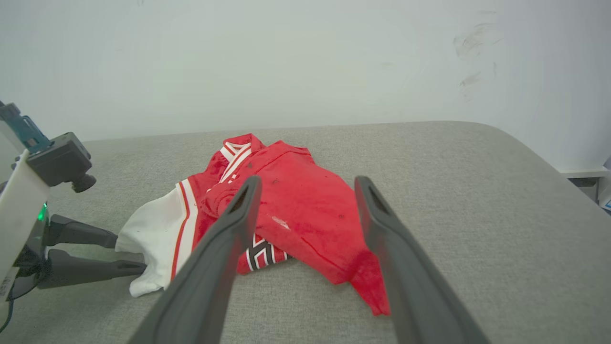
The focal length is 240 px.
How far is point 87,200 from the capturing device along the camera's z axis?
0.317 meters

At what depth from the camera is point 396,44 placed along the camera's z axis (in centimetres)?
52.1

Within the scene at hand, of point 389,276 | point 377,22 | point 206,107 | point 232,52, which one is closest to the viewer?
point 389,276

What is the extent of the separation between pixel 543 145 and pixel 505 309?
28.66 inches

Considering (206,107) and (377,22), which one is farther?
(206,107)

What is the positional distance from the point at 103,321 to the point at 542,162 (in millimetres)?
559

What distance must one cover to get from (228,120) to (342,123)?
12.50 inches

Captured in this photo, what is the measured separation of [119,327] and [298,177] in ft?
0.661

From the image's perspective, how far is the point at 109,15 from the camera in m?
0.513

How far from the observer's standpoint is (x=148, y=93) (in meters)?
0.620

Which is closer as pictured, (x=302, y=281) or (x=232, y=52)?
(x=302, y=281)

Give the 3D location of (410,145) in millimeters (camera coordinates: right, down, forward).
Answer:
(168, -37, 369)

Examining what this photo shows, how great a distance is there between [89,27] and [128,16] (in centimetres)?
11.5

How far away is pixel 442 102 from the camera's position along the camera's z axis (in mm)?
590

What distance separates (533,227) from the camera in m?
0.233

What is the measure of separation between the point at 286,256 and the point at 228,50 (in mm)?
519

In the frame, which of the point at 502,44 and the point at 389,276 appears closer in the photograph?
the point at 389,276

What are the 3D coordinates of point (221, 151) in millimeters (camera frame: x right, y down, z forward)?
(-111, -23, 311)

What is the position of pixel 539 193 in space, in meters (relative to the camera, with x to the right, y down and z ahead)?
(0.287, 0.030, 0.273)

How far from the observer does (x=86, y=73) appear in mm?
596

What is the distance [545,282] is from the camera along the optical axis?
0.619 feet

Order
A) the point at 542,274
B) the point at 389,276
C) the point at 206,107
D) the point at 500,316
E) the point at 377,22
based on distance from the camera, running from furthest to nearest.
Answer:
the point at 206,107 → the point at 377,22 → the point at 542,274 → the point at 500,316 → the point at 389,276

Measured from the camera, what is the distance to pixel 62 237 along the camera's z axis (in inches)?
8.22
